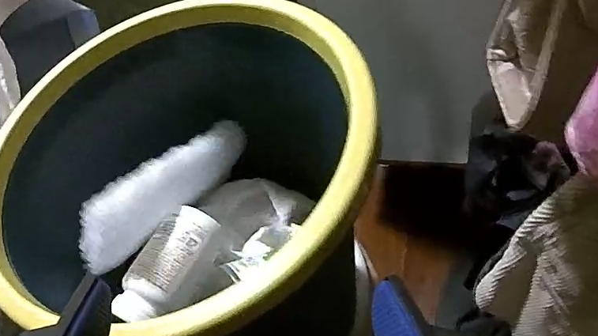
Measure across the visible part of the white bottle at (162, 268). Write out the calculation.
Actual size ≈ 7.3 cm
Edges: (123, 290), (226, 234)
Size in pixels = √((226 - 123)² + (290 - 234)²) = 117 px
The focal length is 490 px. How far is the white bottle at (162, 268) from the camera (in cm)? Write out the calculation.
Depth = focal length · actual size / size in pixels = 490 · 7.3 / 117 = 30.6 cm
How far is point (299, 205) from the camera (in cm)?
36.7
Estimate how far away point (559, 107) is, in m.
0.20
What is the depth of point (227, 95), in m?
0.34
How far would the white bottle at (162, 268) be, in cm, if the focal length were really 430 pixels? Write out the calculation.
Depth = focal length · actual size / size in pixels = 430 · 7.3 / 117 = 26.8 cm
